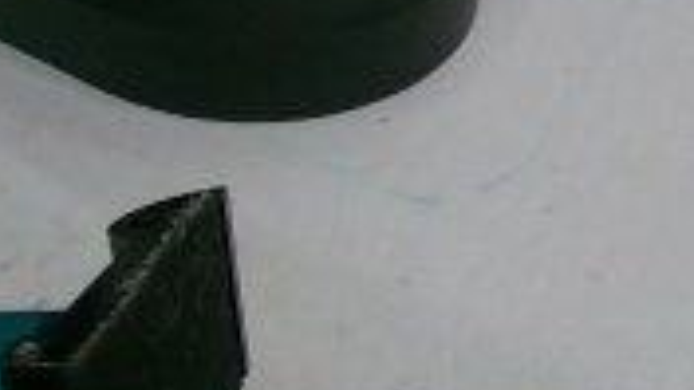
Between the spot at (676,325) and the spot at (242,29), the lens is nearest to the spot at (676,325).
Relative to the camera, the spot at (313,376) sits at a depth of 19.7 cm.
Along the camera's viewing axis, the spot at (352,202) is 23.3 cm out.
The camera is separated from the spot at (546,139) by 25.4 cm.
